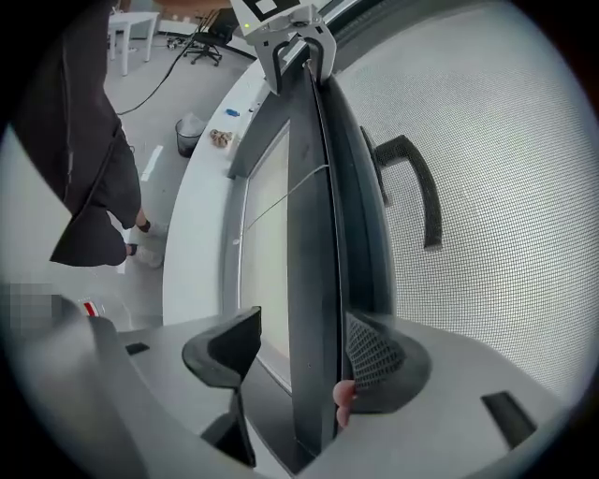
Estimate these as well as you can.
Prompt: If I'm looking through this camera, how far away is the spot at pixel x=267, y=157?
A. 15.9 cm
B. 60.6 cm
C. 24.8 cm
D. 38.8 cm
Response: B. 60.6 cm

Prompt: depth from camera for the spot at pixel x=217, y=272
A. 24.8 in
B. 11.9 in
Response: A. 24.8 in

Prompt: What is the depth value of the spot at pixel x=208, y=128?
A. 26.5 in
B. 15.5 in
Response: A. 26.5 in

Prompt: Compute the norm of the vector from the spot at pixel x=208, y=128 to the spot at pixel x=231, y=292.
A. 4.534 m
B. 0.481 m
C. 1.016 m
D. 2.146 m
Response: C. 1.016 m

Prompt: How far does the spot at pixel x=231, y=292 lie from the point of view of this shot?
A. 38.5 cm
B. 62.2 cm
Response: B. 62.2 cm

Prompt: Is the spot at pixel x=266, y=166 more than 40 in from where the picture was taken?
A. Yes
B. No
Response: B. No

